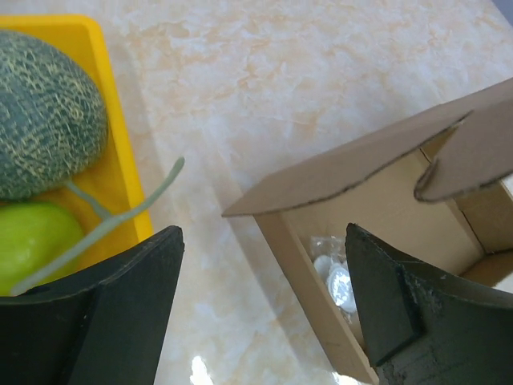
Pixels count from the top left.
Q1. Work out how far the gripper fingertips are from the box at (x=371, y=190).
A1. 10.3 in

